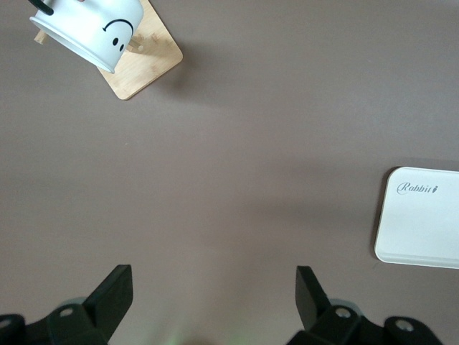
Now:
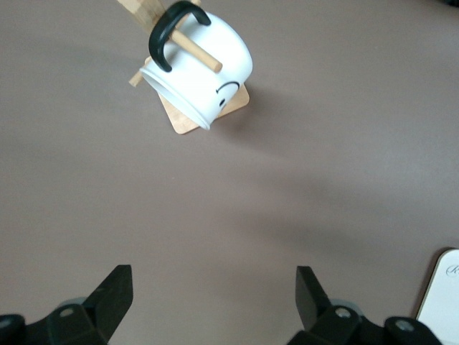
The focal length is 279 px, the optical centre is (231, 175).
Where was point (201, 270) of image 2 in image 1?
[169, 227]
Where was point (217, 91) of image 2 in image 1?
[104, 29]
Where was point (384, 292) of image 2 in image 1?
[343, 220]
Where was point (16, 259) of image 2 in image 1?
out of view
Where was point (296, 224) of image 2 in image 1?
[249, 168]
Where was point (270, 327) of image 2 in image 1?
[243, 269]
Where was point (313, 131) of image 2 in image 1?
[249, 76]
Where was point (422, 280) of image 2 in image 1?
[376, 202]
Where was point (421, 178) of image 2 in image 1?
[360, 105]
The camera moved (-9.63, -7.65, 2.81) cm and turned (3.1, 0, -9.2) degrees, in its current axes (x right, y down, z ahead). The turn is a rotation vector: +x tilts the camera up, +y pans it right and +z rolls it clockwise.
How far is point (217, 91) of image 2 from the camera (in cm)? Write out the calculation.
Match in image 1: (104, 29)
Lens distortion: small
Without the rotation = (104, 29) rotated by (-3.1, 0, 9.2) degrees = (131, 30)
Shift in x = 131 - 217 = -86 px
Pixels from centre = 131 - 231 = -100 px
Depth = (focal length * move right - pixels from centre * move ahead) / shift = (279 * (-9.63) - (-100) * 2.81) / (-86) = (-2686.77 - (-281)) / (-86) = -2405.77 / (-86) = 28.0 cm
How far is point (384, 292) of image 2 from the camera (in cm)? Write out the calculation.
Match in image 1: (343, 220)
Lens distortion: small
Without the rotation = (343, 220) rotated by (-3.1, 0, 9.2) degrees = (334, 253)
Shift in x = 334 - 384 = -50 px
Pixels from centre = 334 - 231 = 103 px
Depth = (focal length * move right - pixels from centre * move ahead) / shift = (279 * (-9.63) - 103 * 2.81) / (-50) = (-2686.77 - 289.43) / (-50) = -2976.2 / (-50) = 59.5 cm
